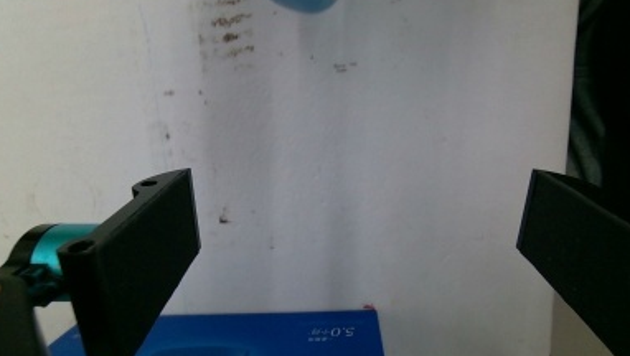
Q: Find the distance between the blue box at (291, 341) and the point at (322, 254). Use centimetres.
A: Approximately 6.7 centimetres
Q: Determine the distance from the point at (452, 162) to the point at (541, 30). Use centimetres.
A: Approximately 10.8 centimetres
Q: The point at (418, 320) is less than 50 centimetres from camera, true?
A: Yes
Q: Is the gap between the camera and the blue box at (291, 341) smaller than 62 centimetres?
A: Yes
